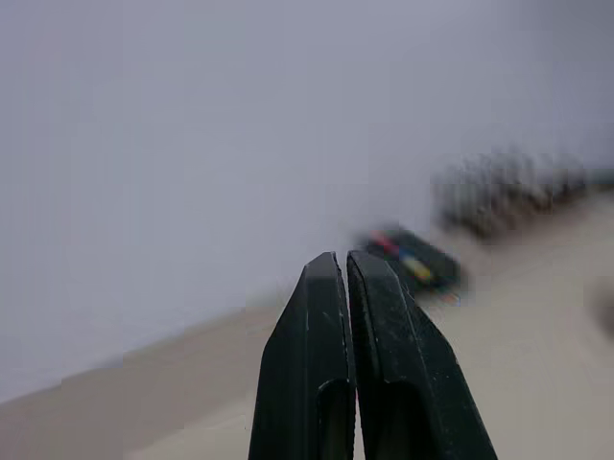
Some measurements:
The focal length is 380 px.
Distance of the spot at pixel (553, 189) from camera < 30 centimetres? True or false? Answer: False.
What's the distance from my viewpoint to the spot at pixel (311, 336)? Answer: About 6.6 centimetres.
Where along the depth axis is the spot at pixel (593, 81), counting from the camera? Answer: About 82.0 centimetres.
